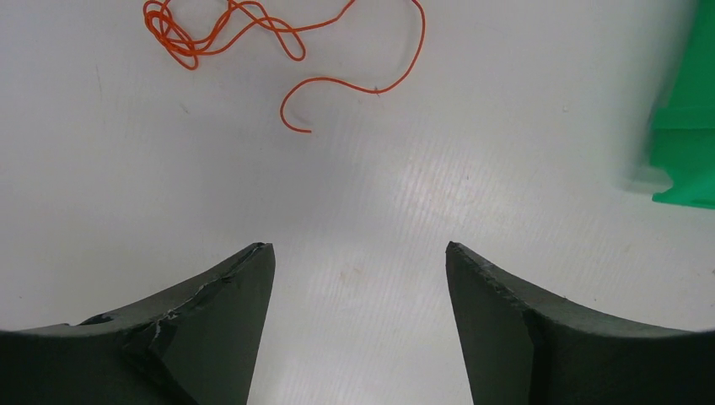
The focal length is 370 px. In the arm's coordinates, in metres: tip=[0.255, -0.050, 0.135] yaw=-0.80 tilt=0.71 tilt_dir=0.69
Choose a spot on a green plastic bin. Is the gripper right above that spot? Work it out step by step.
Green plastic bin: pixel (684, 121)
Where the gripper would land: (348, 204)
Offset right in the image ≈ 0.219 m
Offset up in the image ≈ 0.058 m
Image right, in the arm's axes = (cos(yaw), sin(yaw)) = (cos(-0.80), sin(-0.80)) = (0.697, -0.717)
Image up, in the arm's axes = (-sin(yaw), cos(yaw)) = (0.717, 0.697)
Move = offset right × image right + offset up × image up = 0.219 × (0.697, -0.717) + 0.058 × (0.717, 0.697) = (0.194, -0.117) m
New position = tip + move = (0.255, -0.050) + (0.194, -0.117) = (0.449, -0.167) m
Length of the move = √(0.194² + (-0.117)²) = 0.227 m
Lined up (within 0.02 m)? 0.227 ≥ 0.02, so no
